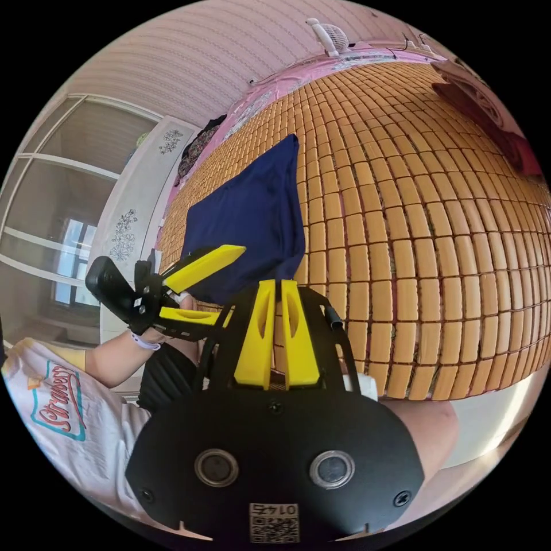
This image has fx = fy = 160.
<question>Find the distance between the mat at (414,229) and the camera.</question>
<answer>About 4.7 in.</answer>
